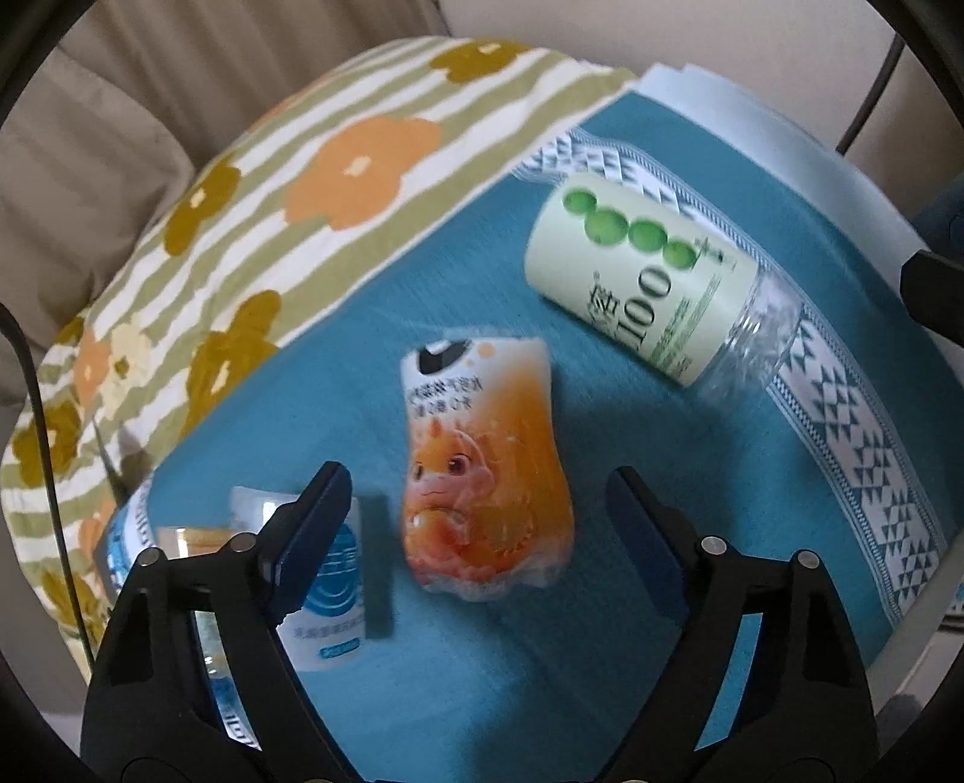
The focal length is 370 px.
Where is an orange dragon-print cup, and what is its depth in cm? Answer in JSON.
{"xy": [482, 475], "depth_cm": 10.3}
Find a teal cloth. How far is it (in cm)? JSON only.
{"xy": [542, 674], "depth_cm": 12.2}
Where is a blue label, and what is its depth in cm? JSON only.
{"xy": [331, 591], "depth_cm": 11.1}
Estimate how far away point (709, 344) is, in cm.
10.8
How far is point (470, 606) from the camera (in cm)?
13.9
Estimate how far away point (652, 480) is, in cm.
14.2
